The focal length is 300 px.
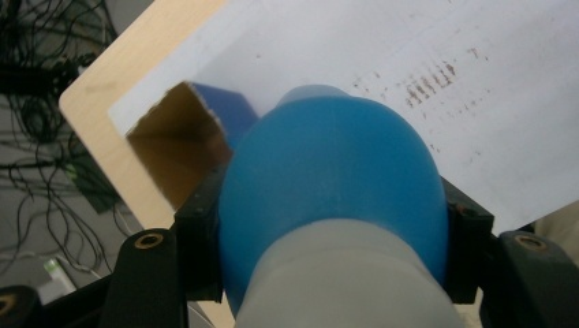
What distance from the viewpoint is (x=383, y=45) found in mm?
416

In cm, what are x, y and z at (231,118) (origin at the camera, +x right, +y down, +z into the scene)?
(-6.7, -5.3, 34.3)

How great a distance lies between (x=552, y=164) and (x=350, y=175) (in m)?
0.490

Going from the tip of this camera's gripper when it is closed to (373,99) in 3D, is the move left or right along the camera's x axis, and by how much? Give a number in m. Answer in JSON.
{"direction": "right", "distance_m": 0.113}

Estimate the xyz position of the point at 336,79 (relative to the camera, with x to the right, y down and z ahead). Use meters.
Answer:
(0.069, -0.124, 0.435)

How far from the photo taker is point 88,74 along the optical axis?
0.503 metres

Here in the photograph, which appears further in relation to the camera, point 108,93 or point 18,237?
point 18,237

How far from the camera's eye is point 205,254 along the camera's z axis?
75 mm

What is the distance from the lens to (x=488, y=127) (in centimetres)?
41.5

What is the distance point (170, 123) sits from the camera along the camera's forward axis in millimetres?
376

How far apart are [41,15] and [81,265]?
1193 millimetres

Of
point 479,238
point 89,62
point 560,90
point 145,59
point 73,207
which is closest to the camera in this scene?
point 479,238

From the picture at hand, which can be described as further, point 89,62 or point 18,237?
point 18,237

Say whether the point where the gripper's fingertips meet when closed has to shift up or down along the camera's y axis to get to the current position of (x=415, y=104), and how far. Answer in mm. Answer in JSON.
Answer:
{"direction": "up", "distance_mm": 93}

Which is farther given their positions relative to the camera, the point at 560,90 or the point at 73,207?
the point at 73,207

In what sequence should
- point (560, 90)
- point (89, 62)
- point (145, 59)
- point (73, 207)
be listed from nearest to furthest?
1. point (560, 90)
2. point (145, 59)
3. point (89, 62)
4. point (73, 207)

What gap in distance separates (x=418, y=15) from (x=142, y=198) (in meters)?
0.536

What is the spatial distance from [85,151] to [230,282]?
5.264 ft

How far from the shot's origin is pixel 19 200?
1.499m

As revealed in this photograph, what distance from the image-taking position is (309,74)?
441mm

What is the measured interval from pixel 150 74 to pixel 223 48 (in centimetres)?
13.2

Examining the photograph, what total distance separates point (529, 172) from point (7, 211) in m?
2.133

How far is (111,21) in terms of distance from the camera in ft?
4.082

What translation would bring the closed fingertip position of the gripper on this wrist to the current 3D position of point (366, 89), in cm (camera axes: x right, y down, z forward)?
(10.2, -11.6, 31.7)

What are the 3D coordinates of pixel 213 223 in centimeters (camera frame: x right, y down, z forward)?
(-2.0, 1.5, 7.7)

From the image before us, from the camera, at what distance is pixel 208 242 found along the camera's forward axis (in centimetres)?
7.4

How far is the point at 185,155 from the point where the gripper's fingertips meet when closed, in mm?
334
